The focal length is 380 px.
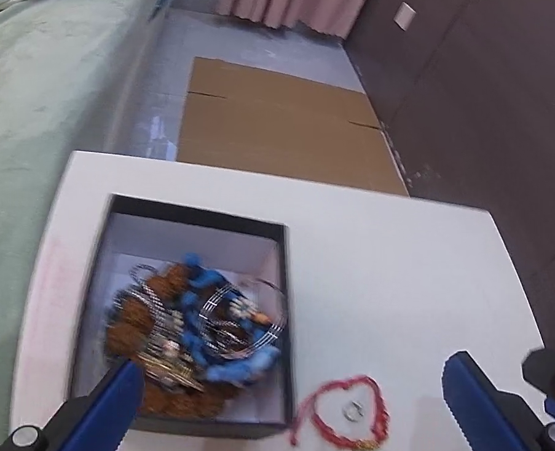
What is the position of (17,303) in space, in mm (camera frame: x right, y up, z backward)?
(-172, -48, -202)

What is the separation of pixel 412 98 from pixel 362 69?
1.376ft

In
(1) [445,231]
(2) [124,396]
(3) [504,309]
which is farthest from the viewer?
(1) [445,231]

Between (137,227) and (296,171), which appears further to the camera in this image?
(296,171)

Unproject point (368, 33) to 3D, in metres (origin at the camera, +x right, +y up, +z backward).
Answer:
(0.376, 0.822, -1.432)

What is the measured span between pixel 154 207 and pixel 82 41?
13.71 inches

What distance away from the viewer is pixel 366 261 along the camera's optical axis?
11.92 inches

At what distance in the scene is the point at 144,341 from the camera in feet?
0.600

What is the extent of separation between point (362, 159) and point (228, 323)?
102.3 centimetres

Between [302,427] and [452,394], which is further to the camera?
[302,427]

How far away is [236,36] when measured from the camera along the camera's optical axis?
1.433 meters

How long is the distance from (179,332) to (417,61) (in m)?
1.216

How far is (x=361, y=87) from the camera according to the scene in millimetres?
1464

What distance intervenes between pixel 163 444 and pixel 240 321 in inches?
3.33

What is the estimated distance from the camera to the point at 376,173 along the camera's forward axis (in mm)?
1128

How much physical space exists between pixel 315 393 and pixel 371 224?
6.43 inches

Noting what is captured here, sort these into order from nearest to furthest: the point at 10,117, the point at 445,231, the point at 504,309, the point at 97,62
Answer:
the point at 10,117 → the point at 504,309 → the point at 445,231 → the point at 97,62

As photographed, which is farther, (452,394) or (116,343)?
(116,343)

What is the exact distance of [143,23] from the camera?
2.024ft

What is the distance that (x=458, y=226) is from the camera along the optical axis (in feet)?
1.213

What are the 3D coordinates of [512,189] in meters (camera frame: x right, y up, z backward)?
(0.529, 0.089, -0.734)

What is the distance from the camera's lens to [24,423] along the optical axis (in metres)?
0.154

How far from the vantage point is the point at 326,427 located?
20.8 cm
